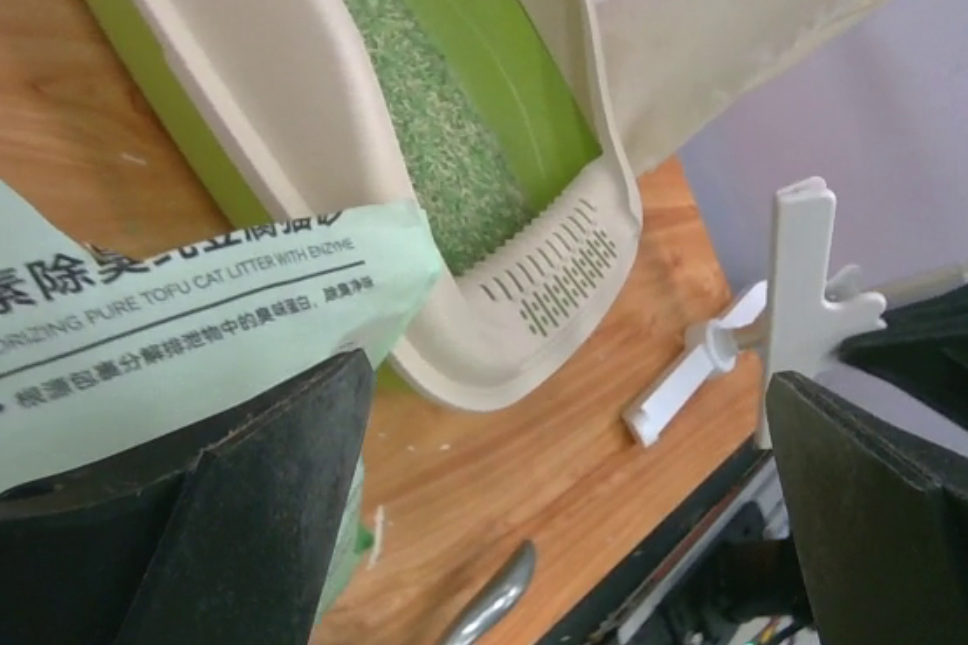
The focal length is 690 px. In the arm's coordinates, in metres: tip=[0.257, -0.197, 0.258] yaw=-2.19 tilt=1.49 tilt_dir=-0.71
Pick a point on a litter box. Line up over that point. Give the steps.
Litter box: pixel (219, 7)
Where the gripper would land: (157, 542)
Error right in the picture: about -0.077 m, after correcting for the viewing angle (in raw pixels, the point is right of the landing spot)
Error up in the picture: about 0.185 m
Picture right, in the arm's axes = (cos(yaw), sin(yaw)) = (cos(-2.19), sin(-2.19)) = (-0.580, -0.814)
Picture up, in the arm's axes = (-sin(yaw), cos(yaw)) = (0.814, -0.580)
Move = error right * picture right + error up * picture up = -0.077 * (-0.580, -0.814) + 0.185 * (0.814, -0.580) = (0.195, -0.045) m
Target = tip + move = (0.257, -0.197) + (0.195, -0.045) = (0.452, -0.242) m
Distance to move = sqrt(0.195^2 + (-0.045)^2) = 0.200 m
Already lined up (within 0.02 m)? 0.200 >= 0.02, so no
